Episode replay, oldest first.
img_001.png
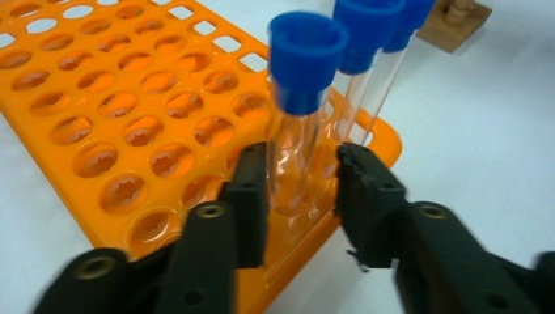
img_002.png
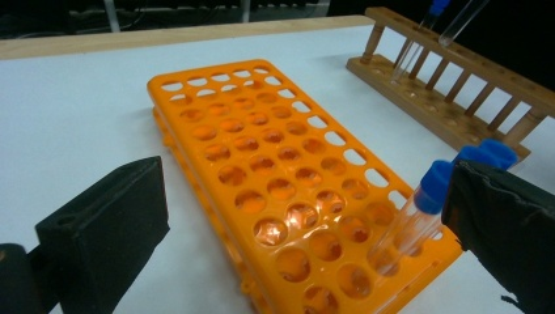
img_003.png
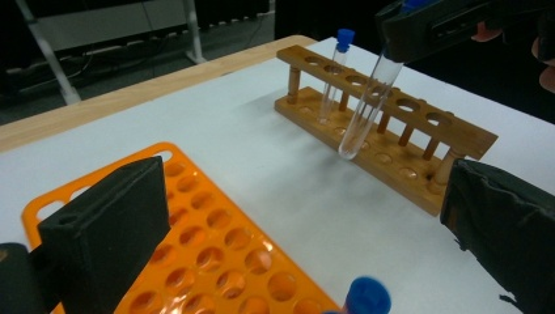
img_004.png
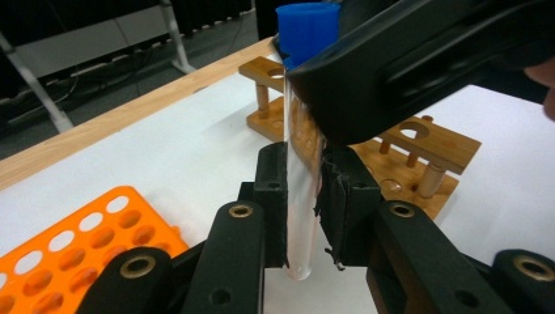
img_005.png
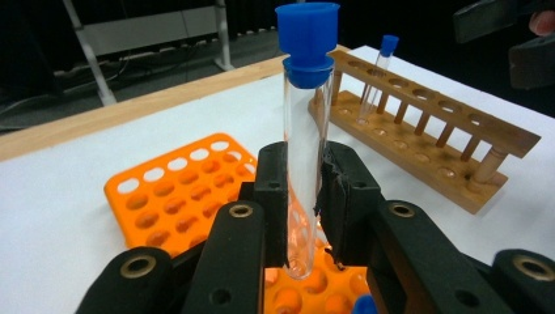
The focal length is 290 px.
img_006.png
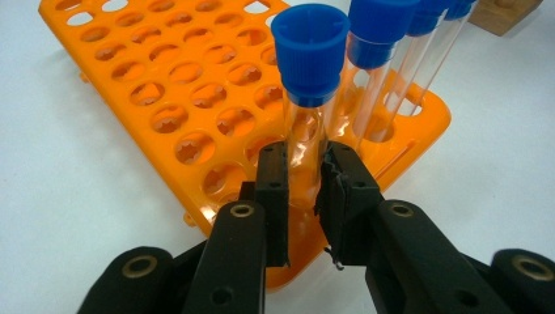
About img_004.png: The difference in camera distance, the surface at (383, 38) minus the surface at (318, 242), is -8 inches.
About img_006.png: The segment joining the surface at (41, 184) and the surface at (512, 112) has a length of 12 inches.
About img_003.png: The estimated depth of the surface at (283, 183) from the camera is 12 inches.
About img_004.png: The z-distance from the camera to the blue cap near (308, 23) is 2 inches.
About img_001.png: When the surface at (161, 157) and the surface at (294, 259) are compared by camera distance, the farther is the surface at (161, 157).
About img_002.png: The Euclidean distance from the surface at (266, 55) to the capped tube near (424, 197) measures 14 inches.
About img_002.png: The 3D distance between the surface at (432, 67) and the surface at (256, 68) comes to 13 inches.
